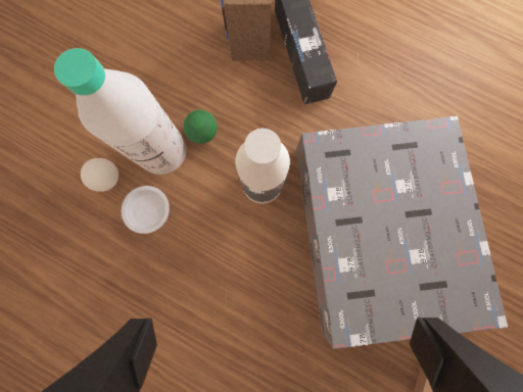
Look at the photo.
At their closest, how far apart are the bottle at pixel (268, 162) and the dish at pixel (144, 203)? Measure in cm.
about 9 centimetres
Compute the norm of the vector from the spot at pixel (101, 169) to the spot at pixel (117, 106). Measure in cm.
about 14 centimetres
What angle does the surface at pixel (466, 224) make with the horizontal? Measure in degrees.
about 0 deg
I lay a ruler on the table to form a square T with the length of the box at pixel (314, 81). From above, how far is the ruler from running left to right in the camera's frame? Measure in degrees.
about 15 deg
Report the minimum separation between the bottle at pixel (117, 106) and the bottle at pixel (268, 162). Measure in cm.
about 8 centimetres
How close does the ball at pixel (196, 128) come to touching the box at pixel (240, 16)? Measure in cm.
about 9 centimetres
